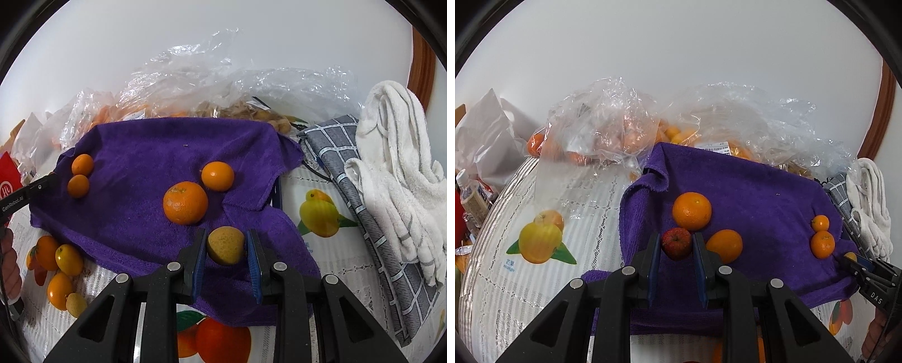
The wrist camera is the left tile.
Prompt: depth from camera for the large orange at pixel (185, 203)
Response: Roughly 140 mm.

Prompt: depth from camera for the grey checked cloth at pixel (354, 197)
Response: Roughly 146 mm.

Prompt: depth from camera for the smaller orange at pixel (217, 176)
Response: Roughly 166 mm.

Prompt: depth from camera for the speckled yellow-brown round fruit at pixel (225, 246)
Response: Roughly 101 mm.

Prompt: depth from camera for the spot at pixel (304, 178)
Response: Roughly 203 mm.

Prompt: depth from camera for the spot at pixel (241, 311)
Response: Roughly 91 mm.

